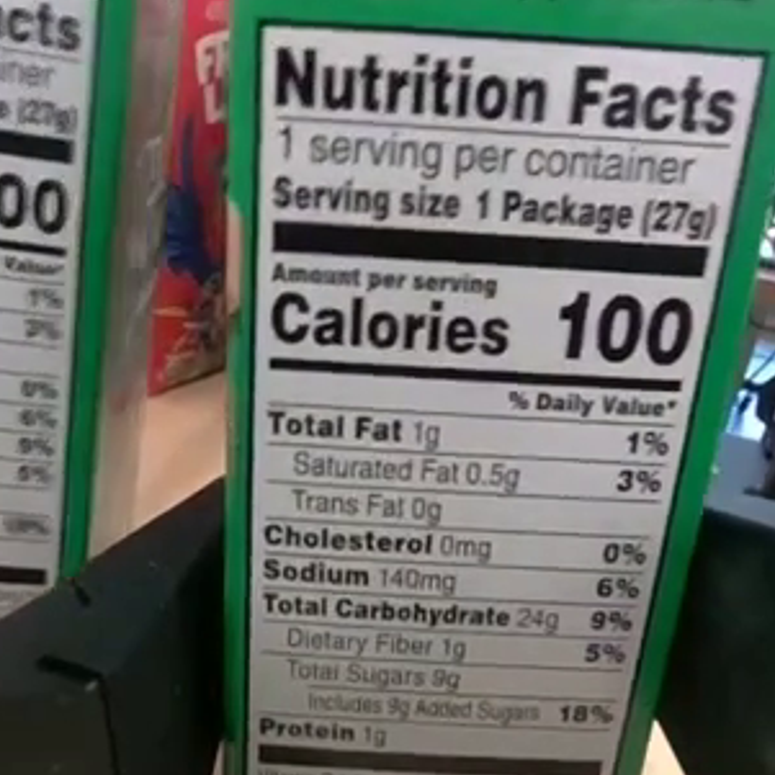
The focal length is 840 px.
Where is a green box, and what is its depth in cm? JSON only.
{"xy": [518, 60], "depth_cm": 5.9}
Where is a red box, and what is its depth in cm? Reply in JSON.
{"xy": [186, 330], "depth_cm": 25.8}
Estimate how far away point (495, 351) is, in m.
0.067
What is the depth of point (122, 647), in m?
0.063
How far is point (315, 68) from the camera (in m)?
0.060
